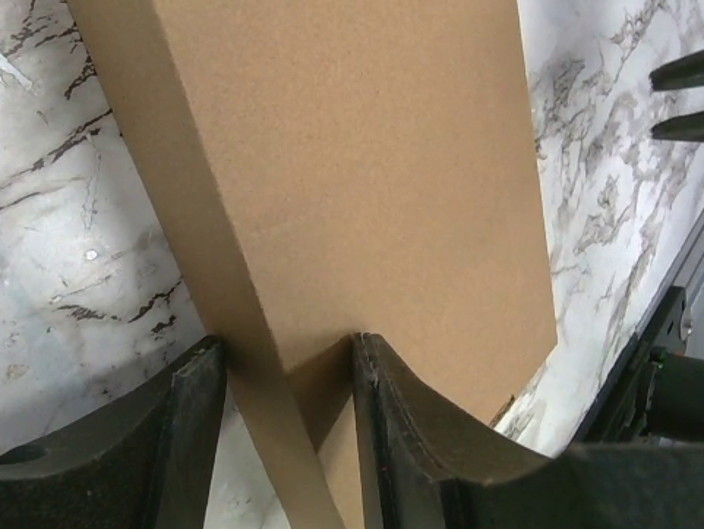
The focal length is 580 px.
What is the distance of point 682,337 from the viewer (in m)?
0.508

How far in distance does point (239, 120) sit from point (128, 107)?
2.6 centimetres

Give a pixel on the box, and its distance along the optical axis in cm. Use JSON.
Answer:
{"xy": [338, 137], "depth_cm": 13.2}

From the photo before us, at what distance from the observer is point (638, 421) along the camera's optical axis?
42.3 centimetres

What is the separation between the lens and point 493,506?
0.045m

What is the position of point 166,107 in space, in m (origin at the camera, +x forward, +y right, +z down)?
(0.107, -0.035, -0.030)

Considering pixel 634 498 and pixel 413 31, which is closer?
pixel 634 498

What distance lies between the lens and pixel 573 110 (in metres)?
0.306

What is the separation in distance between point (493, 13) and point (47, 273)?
143 mm

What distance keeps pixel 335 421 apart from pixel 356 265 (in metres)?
0.039

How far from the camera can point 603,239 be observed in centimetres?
36.2

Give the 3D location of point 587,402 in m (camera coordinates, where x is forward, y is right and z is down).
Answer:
(0.374, 0.150, 0.088)

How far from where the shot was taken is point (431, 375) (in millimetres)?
173

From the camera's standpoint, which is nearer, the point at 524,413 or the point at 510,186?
the point at 510,186

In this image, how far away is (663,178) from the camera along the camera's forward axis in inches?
17.39

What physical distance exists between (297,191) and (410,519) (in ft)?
0.254

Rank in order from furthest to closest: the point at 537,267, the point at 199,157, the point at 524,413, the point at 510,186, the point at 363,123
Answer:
1. the point at 524,413
2. the point at 537,267
3. the point at 510,186
4. the point at 363,123
5. the point at 199,157

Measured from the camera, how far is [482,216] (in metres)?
0.184
